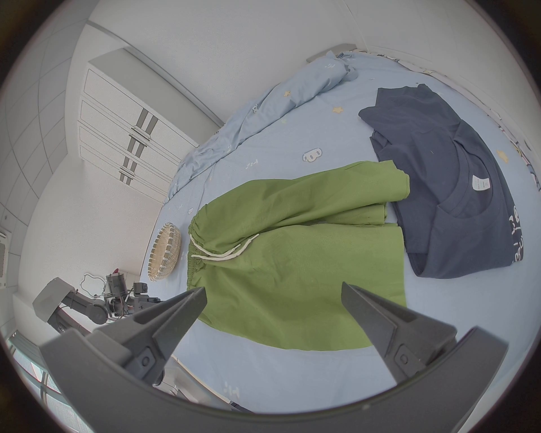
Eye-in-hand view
Q: Work out how far the point at (290, 102) is from the camera's viewpoint.
A: The point at (290, 102) lies at roughly 494 millimetres from the camera.
Q: What distance separates the point at (146, 182) from the camera?
A: The distance between the lens and the point at (146, 182) is 1645 millimetres.
Q: Given the point at (293, 214) and the point at (322, 250), return the one closer to the camera.
A: Checking the point at (293, 214) against the point at (322, 250), the one with less depth is the point at (322, 250).
Q: What distance is the point at (367, 269) from the camera at?
A: The estimated depth of the point at (367, 269) from the camera is 157 millimetres.
Q: Given 260 millimetres, is the point at (360, 233) nearer the camera than that?
A: Yes
Q: Checking: how far is the point at (219, 149) from my camera right now?
A: Relative to the camera, the point at (219, 149) sits at a depth of 716 millimetres.
